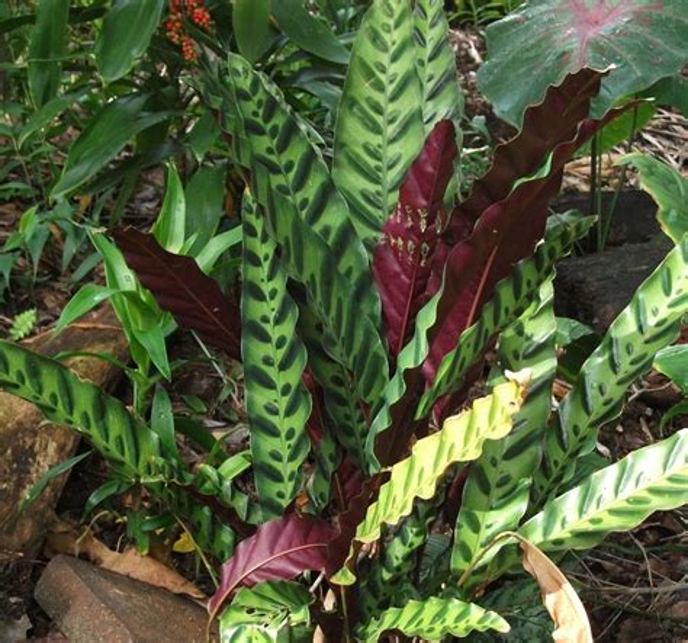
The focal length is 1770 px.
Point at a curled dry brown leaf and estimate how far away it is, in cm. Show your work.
Location: (118, 560)
Endpoints: (48, 533), (206, 597)
Size in pixels = sqrt((206 - 48)^2 + (597 - 533)^2) = 170 px
Real size ≈ 15.8 cm
Distance = focal length * real size / size in pixels = 1770 * 15.8 / 170 = 164.5 cm
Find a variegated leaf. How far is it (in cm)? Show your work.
Location: (516, 449)
Endpoints: (460, 574), (550, 280)
Size in pixels = sqrt((550 - 460)^2 + (574 - 280)^2) = 307 px
Real size ≈ 23.1 cm
Distance = focal length * real size / size in pixels = 1770 * 23.1 / 307 = 133.2 cm
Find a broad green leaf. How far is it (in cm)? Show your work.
Location: (308, 225)
Endpoints: (232, 57), (381, 388)
Size in pixels = sqrt((381 - 232)^2 + (388 - 57)^2) = 363 px
Real size ≈ 27.8 cm
Distance = focal length * real size / size in pixels = 1770 * 27.8 / 363 = 135.6 cm
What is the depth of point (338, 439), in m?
1.416
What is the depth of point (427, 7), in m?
1.453
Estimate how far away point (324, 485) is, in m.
1.416
